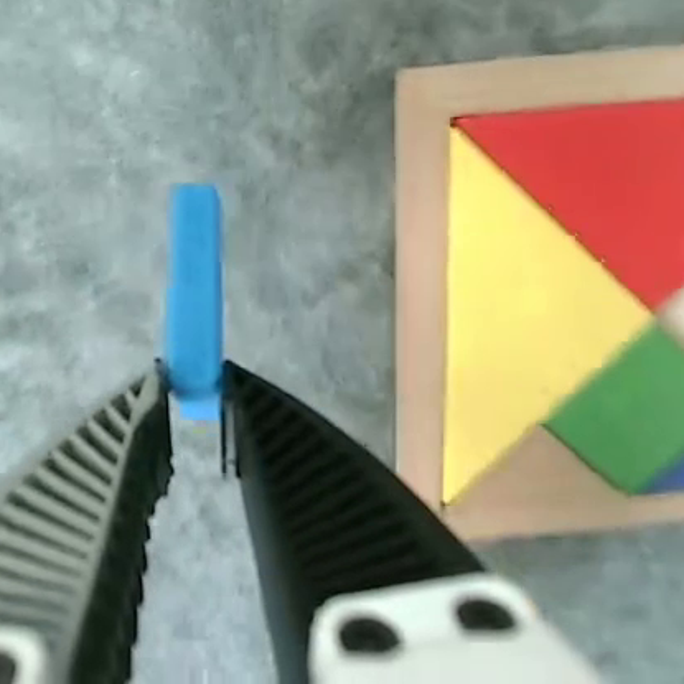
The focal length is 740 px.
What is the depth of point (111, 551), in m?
0.088
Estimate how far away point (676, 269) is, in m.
0.167
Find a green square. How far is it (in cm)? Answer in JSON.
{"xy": [648, 407], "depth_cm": 18.1}
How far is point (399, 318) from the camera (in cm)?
17.9
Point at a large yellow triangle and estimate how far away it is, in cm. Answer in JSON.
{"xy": [539, 313], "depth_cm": 17.2}
